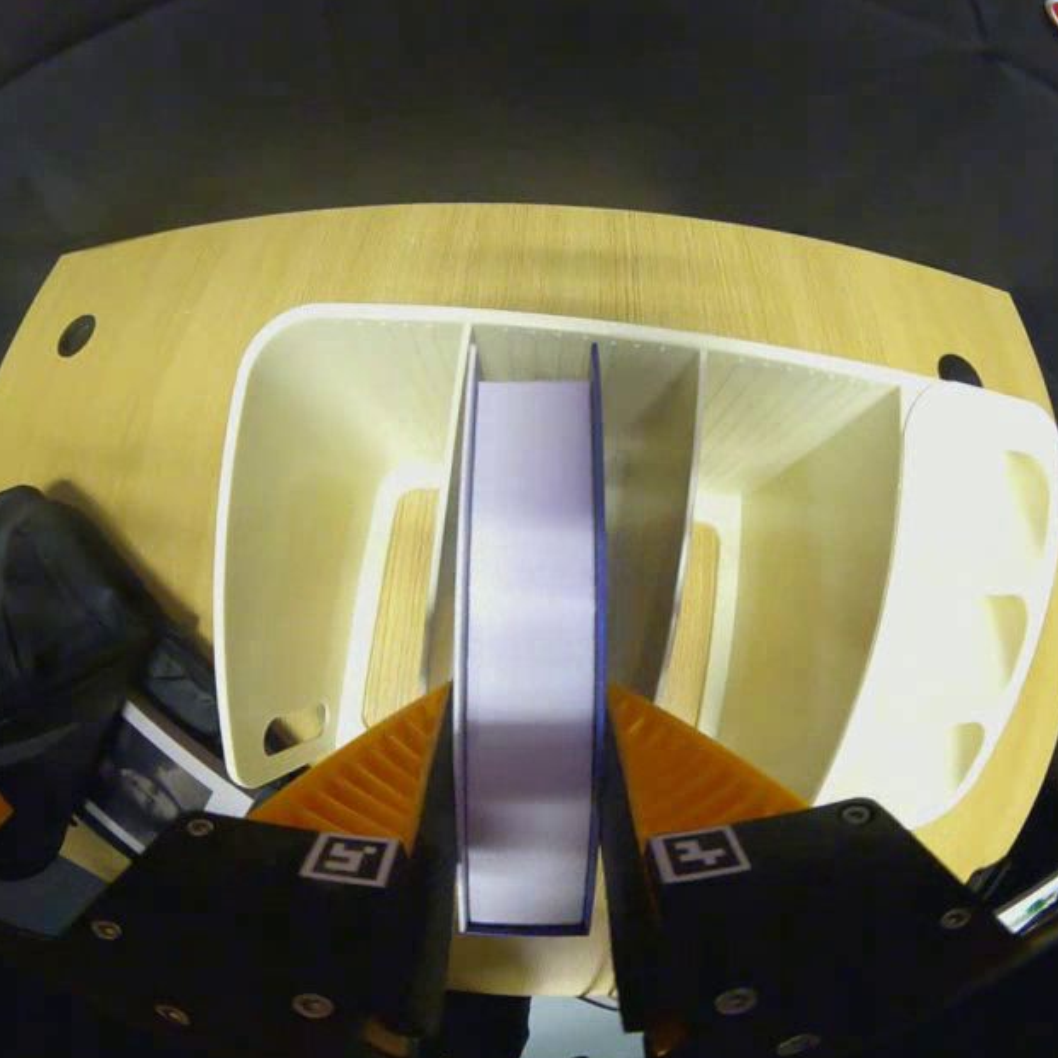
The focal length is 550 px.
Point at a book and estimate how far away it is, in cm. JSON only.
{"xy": [525, 600], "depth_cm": 14.1}
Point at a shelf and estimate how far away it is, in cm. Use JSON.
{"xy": [305, 413], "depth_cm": 22.8}
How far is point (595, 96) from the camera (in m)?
0.254
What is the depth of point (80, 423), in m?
0.390
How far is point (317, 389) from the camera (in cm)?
22.3
